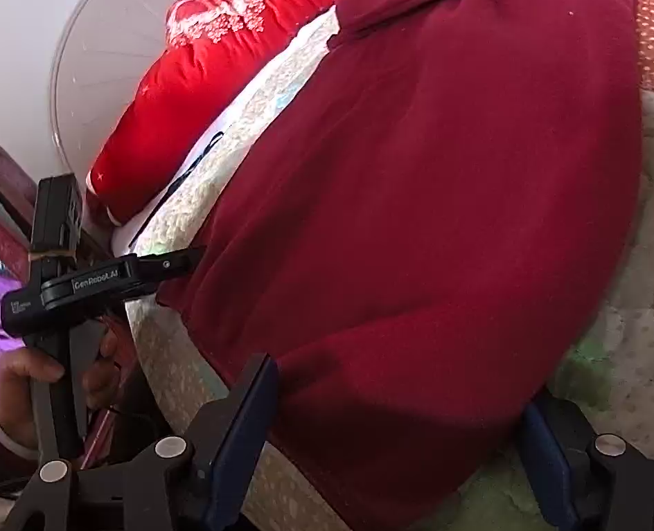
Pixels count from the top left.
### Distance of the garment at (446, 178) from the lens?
Somewhere near 16.0cm.

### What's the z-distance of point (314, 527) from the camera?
Point (314, 527) sits about 13.9cm away.

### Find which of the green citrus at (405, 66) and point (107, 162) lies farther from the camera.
I can't see the green citrus here.

